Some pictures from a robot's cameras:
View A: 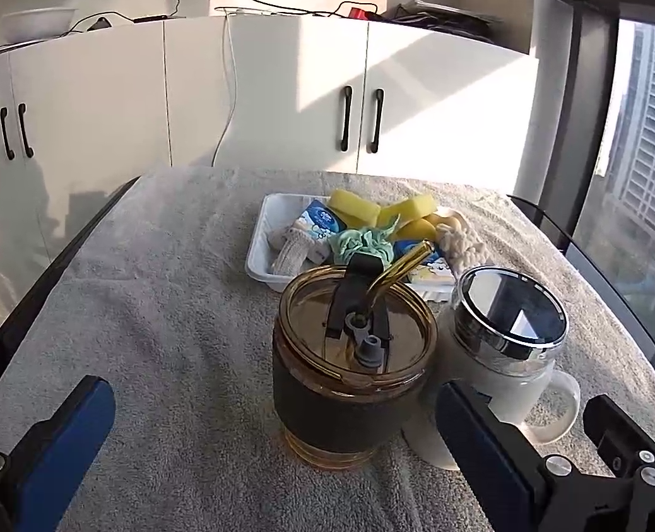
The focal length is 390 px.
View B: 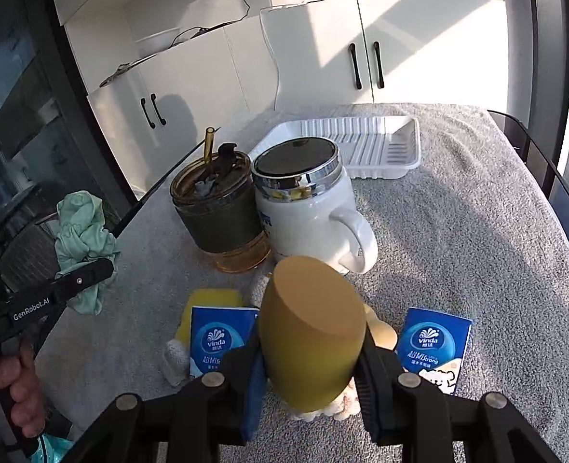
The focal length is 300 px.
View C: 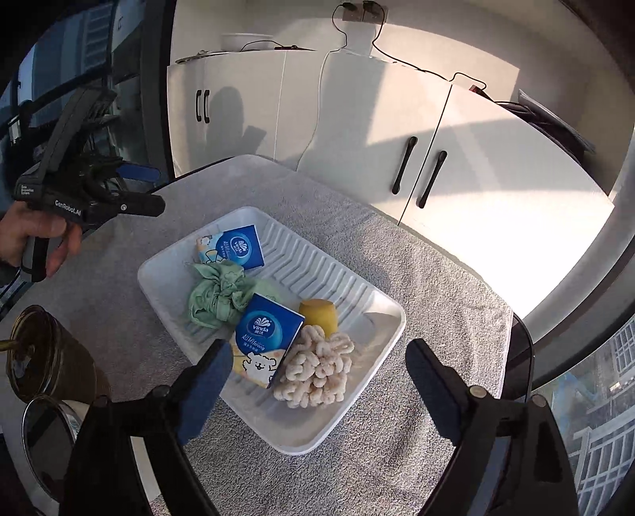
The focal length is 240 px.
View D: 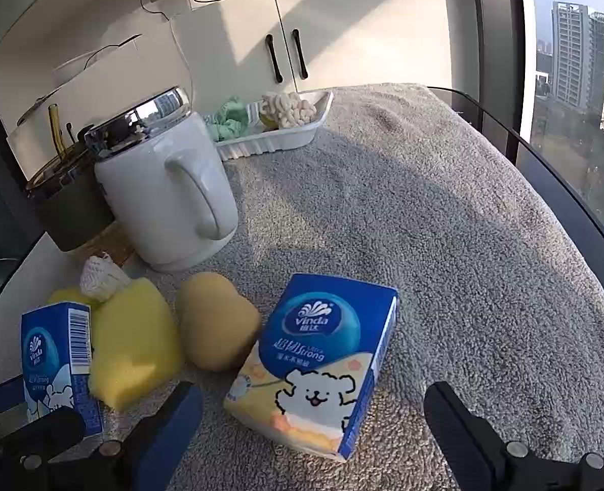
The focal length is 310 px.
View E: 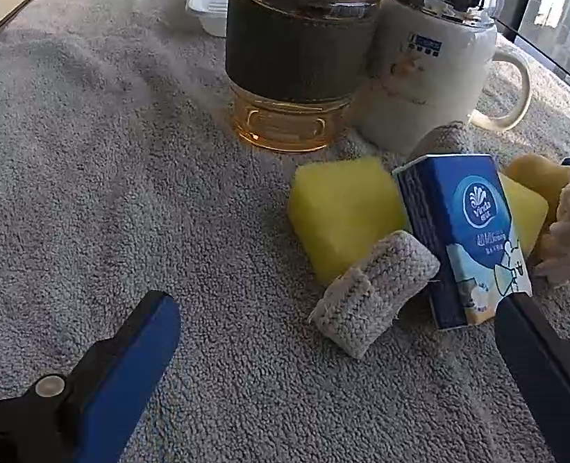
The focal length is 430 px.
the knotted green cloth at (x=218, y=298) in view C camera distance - 23.0 cm
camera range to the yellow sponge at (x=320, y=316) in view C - 23.3 cm
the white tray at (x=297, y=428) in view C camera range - 18.1 cm
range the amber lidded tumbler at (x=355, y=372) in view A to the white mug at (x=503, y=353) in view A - 8.2 cm
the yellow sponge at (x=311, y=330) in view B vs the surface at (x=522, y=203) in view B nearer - the yellow sponge at (x=311, y=330) in view B
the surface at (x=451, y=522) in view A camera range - 20.5 cm
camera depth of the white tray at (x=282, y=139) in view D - 33.3 cm
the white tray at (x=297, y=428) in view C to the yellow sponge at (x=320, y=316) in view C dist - 10.9 cm
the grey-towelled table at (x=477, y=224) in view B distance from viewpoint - 28.7 cm
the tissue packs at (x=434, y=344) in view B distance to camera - 17.9 cm
